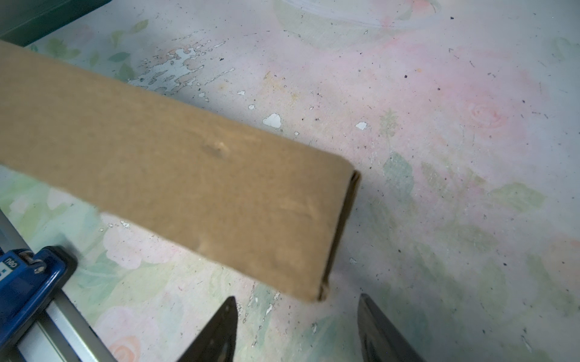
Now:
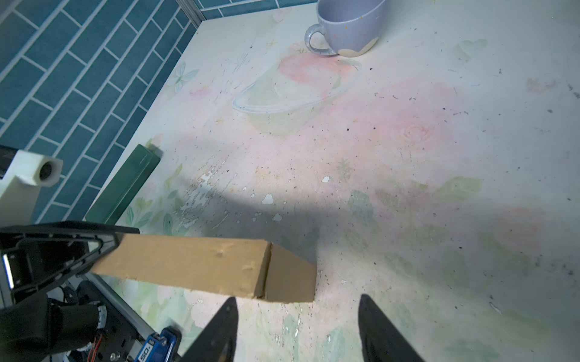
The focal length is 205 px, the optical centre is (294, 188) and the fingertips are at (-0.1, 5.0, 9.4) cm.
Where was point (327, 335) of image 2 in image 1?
[313, 323]
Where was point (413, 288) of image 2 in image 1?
[439, 295]
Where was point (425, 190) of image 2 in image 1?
[481, 185]
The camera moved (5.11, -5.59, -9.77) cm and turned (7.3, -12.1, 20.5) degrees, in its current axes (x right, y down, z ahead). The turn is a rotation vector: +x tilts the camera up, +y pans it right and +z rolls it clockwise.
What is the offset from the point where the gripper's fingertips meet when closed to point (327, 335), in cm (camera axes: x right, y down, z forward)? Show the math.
Match in image 1: (313, 323)
Lens distortion: small
With the camera's turn undone = (313, 323) rotated by (-7.3, 12.1, -20.5) degrees = (423, 349)
Parallax in x = 423 - 327 = 96 px
Pixels from centre = 423 - 294 = 129 px
Depth = (focal length * move right - pixels from centre * move ahead) / parallax = (205 * 5.11 - 129 * (-9.77)) / 96 = (1047.55 - (-1260.33)) / 96 = 2307.88 / 96 = 24.0 cm
Right of the camera: about 3.8 cm
Down from the camera: about 16.0 cm
Offset = (right, down, depth) - fingertips = (3.8, 16.0, 24.0) - (-0.1, 5.0, 9.4) = (3.9, 11.0, 14.6) cm
Would closing now pinch that exact spot? no
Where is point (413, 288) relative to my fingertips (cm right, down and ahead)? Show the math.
Match in image 1: (439, 295)
Lens distortion: small
With the camera's turn undone = (439, 295) rotated by (-7.3, 12.1, -20.5) degrees = (578, 274)
Parallax in x = 578 - 413 = 165 px
Pixels from centre = 578 - 294 = 284 px
Depth = (focal length * move right - pixels from centre * move ahead) / parallax = (205 * 5.11 - 284 * (-9.77)) / 165 = (1047.55 - (-2774.68)) / 165 = 3822.23 / 165 = 23.2 cm
Right of the camera: about 13.4 cm
Down from the camera: about 10.5 cm
Offset = (right, down, depth) - fingertips = (13.4, 10.5, 23.2) - (-0.1, 5.0, 9.4) = (13.5, 5.5, 13.8) cm
Would closing now pinch that exact spot? no
